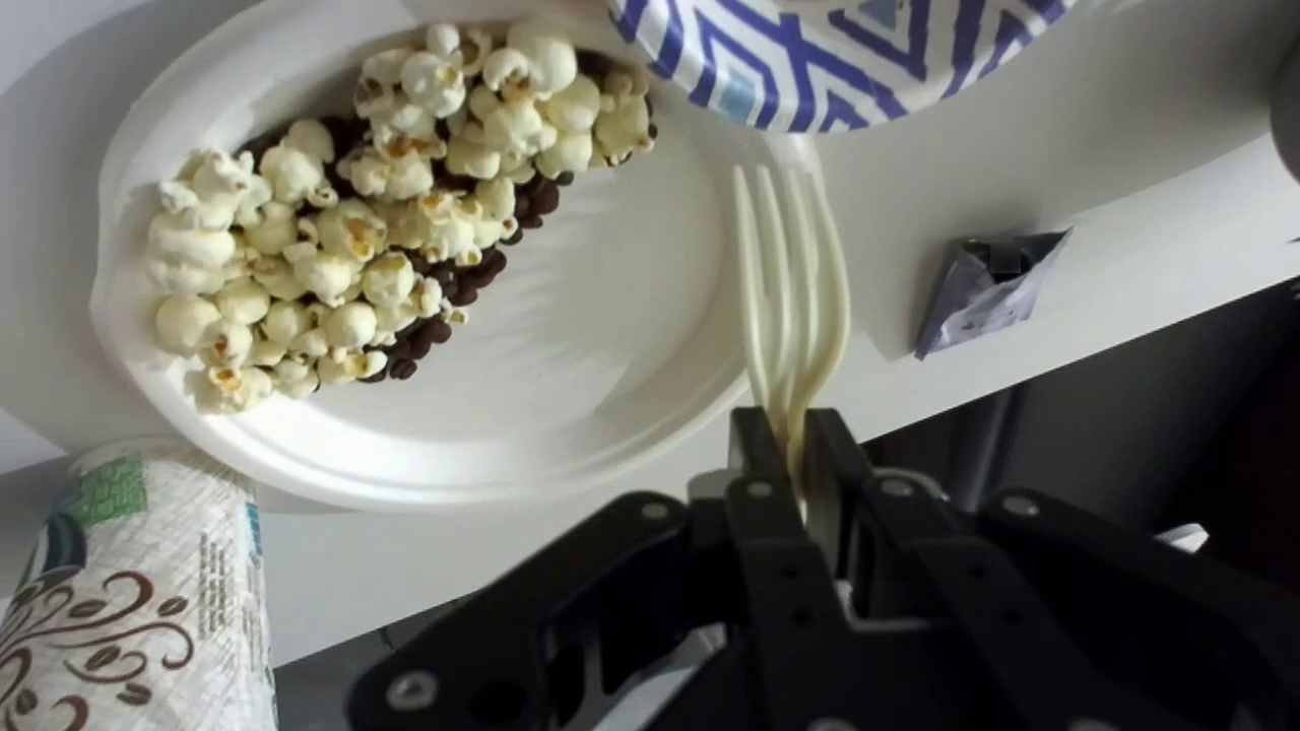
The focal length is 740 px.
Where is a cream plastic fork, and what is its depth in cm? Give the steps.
Location: (792, 250)
Edges: (744, 330), (849, 322)
Apparent span = sqrt((849 - 744)**2 + (330 - 322)**2) = 105 px
Real span ~ 2.4 cm
Distance = focal length * real span / apparent span = 740 * 2.4 / 105 = 16.9 cm
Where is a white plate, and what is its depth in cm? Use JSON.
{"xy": [589, 367], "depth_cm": 30.0}
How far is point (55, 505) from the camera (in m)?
0.249
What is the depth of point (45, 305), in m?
0.214
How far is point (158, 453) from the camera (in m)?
0.257
